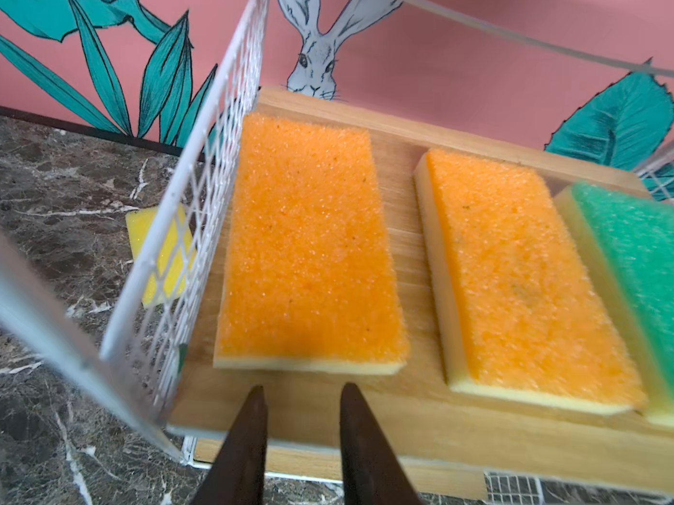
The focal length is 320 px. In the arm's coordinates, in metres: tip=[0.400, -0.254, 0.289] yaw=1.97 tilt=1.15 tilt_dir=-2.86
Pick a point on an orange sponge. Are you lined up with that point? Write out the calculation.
Orange sponge: at (311, 313)
Spot straight below the gripper: (285, 414)
Gap right in the picture ≈ 0.005 m
Gap up in the picture ≈ 0.027 m
Picture right, in the arm's axes = (cos(yaw), sin(yaw)) = (cos(1.97), sin(1.97)) = (-0.389, 0.921)
Picture up, in the arm's axes = (-sin(yaw), cos(yaw)) = (-0.921, -0.389)
Move = gap right × picture right + gap up × picture up = 0.005 × (-0.389, 0.921) + 0.027 × (-0.921, -0.389) = (-0.027, -0.006) m
Target = tip + move = (0.400, -0.254) + (-0.027, -0.006) = (0.373, -0.260) m
Length of the move = √((-0.027)² + (-0.006)²) = 0.028 m
Lined up (within 0.02 m)? 0.028 ≥ 0.02, so no
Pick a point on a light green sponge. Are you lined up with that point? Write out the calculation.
Light green sponge: at (664, 270)
Spot straight below the gripper: (285, 414)
Gap right in the picture ≈ 0.183 m
Gap up in the picture ≈ 0.059 m
Picture right, in the arm's axes = (cos(yaw), sin(yaw)) = (cos(1.97), sin(1.97)) = (-0.389, 0.921)
Picture up, in the arm's axes = (-sin(yaw), cos(yaw)) = (-0.921, -0.389)
Move = gap right × picture right + gap up × picture up = 0.183 × (-0.389, 0.921) + 0.059 × (-0.921, -0.389) = (-0.126, 0.146) m
Target = tip + move = (0.400, -0.254) + (-0.126, 0.146) = (0.274, -0.108) m
Length of the move = √((-0.126)² + 0.146²) = 0.193 m
Lined up (within 0.02 m)? 0.193 ≥ 0.02, so no
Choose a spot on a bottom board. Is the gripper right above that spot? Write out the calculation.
Bottom board: at (440, 424)
Spot straight below the gripper: (285, 414)
Gap right in the picture ≈ 0.058 m
Gap up in the picture ≈ -0.003 m
Picture right, in the arm's axes = (cos(yaw), sin(yaw)) = (cos(1.97), sin(1.97)) = (-0.389, 0.921)
Picture up, in the arm's axes = (-sin(yaw), cos(yaw)) = (-0.921, -0.389)
Move = gap right × picture right + gap up × picture up = 0.058 × (-0.389, 0.921) + (-0.003) × (-0.921, -0.389) = (-0.020, 0.055) m
Target = tip + move = (0.400, -0.254) + (-0.020, 0.055) = (0.380, -0.199) m
Length of the move = √((-0.020)² + 0.055²) = 0.059 m
Lined up (within 0.02 m)? 0.059 ≥ 0.02, so no
